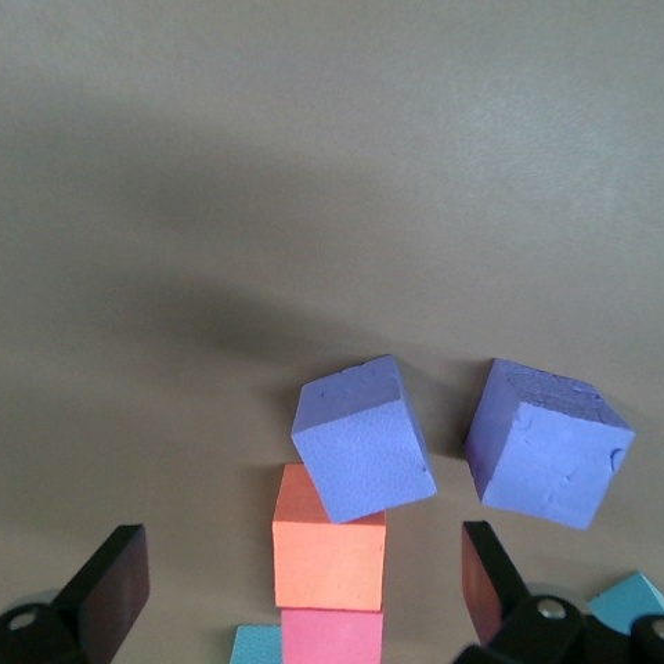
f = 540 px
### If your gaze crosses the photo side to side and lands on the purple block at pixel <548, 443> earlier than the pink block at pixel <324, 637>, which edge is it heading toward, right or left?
left

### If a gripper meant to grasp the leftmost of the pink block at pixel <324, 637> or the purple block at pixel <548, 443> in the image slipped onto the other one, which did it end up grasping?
the purple block

